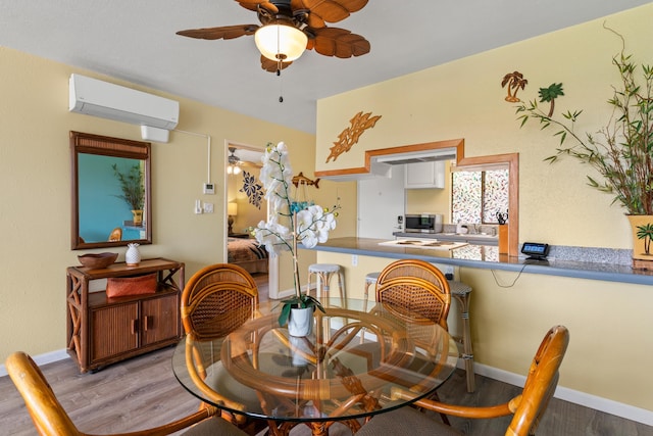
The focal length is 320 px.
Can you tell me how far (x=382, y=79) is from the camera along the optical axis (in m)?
2.99

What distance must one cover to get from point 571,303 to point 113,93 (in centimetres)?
378

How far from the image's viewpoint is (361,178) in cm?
349

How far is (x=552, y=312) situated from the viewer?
7.09 ft

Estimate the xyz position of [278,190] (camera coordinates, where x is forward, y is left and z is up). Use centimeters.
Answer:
(137, 20, 12)

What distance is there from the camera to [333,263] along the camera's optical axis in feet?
11.2

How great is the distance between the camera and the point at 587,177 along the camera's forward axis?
2121 millimetres

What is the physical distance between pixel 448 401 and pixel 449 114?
2.12 m

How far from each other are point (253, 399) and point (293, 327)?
0.43 meters

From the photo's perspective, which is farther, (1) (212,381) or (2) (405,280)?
(2) (405,280)

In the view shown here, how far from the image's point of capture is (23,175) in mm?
2492

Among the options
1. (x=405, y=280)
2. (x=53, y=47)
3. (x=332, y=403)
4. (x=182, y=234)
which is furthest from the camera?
(x=182, y=234)

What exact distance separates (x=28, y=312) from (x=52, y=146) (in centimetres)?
132

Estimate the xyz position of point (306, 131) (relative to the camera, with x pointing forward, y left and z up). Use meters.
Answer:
(4.82, 0.30, 1.29)

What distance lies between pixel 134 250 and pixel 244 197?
509cm

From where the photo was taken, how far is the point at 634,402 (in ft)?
6.27

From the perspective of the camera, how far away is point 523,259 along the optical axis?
225 cm

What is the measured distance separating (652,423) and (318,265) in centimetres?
247

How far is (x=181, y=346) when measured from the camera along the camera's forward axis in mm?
1490

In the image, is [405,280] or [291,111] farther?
[291,111]

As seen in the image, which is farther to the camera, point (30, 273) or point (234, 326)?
point (30, 273)

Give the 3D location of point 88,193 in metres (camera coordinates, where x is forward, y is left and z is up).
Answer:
(2.79, 2.05, 0.21)

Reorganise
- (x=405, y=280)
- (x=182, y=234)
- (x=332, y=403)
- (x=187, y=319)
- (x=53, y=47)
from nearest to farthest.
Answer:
1. (x=332, y=403)
2. (x=187, y=319)
3. (x=405, y=280)
4. (x=53, y=47)
5. (x=182, y=234)
